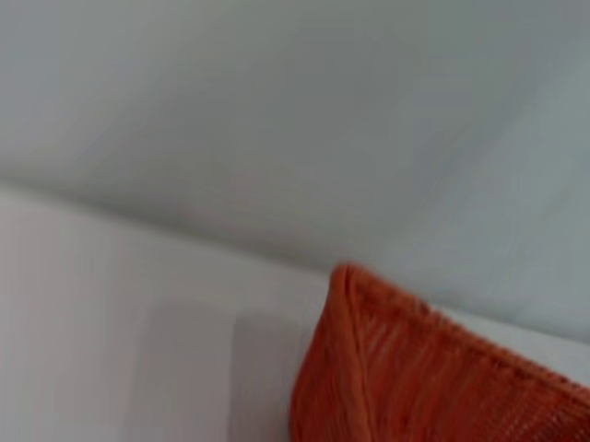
[request] how far behind the spot at (x=145, y=38), depth-wise, is the spot at (x=117, y=157)?
[reply] 0.06 m
[request] What's the z-distance of the spot at (x=496, y=54) from the camera?
[reply] 0.38 m
[request] What is the distance between the spot at (x=496, y=54) and the spot at (x=164, y=140), measured point to point?
[reply] 0.23 m
